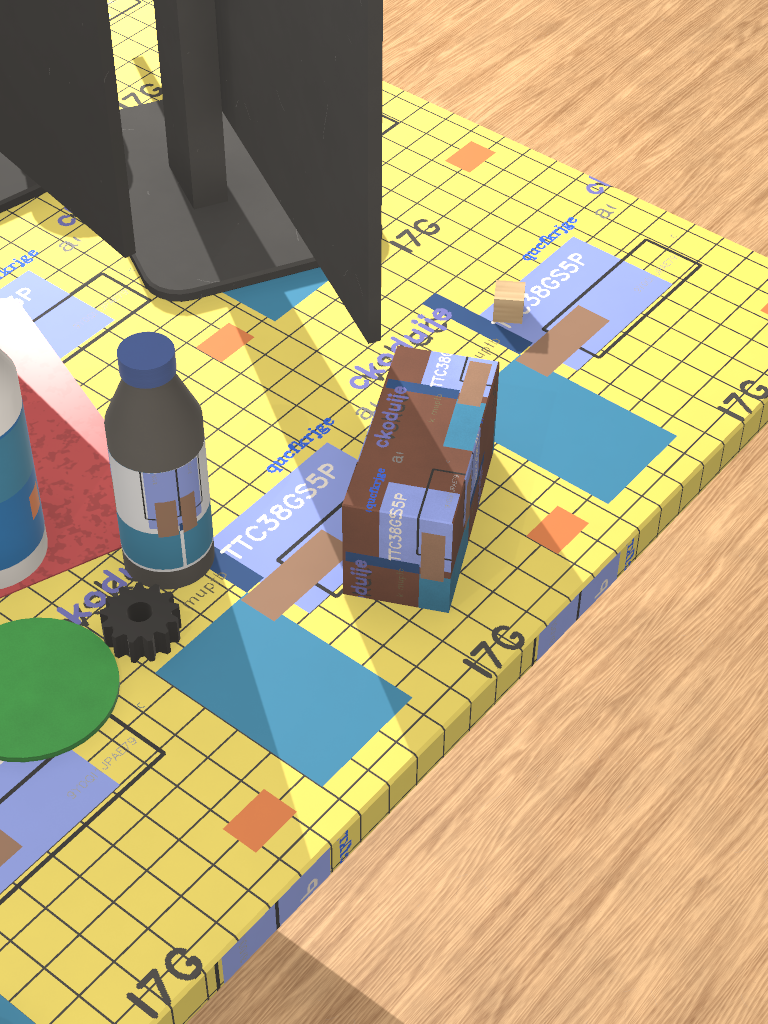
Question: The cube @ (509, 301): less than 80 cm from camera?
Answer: no

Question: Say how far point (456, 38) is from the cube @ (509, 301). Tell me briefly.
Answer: They're about 161.3 cm apart.

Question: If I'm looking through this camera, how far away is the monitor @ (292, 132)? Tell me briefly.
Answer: Depth: 111.6 cm.

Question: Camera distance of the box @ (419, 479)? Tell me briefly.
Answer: Around 102.5 cm.

